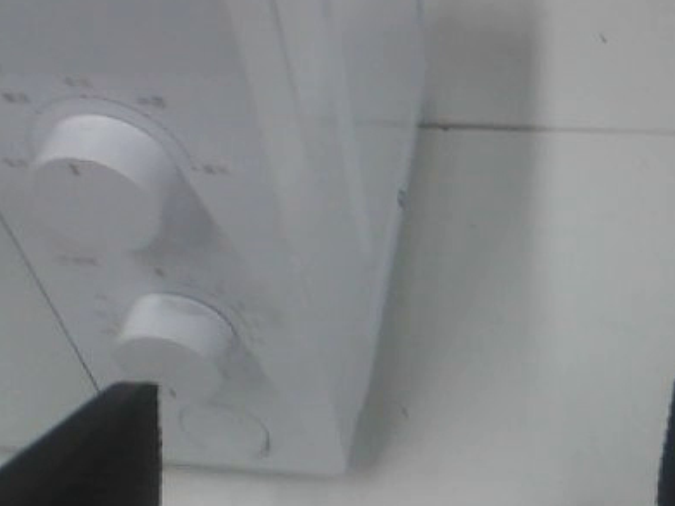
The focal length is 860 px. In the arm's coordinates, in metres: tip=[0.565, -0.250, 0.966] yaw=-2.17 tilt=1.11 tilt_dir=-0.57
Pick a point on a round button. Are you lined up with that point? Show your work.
Round button: at (106, 178)
Spot straight below the gripper: below the image
Offset right in the image ≈ -0.082 m
Offset up in the image ≈ 0.108 m
Image right, in the arm's axes = (cos(yaw), sin(yaw)) = (cos(-2.17), sin(-2.17)) = (-0.564, -0.826)
Image up, in the arm's axes = (-sin(yaw), cos(yaw)) = (0.826, -0.564)
Move = offset right × image right + offset up × image up = -0.082 × (-0.564, -0.826) + 0.108 × (0.826, -0.564) = (0.135, 0.007) m
Goal = tip + move = (0.565, -0.250) + (0.135, 0.007) = (0.700, -0.243) m
Distance to move = √(0.135² + 0.007²) = 0.135 m
Lined up (within 0.02 m)? 0.135 ≥ 0.02, so no
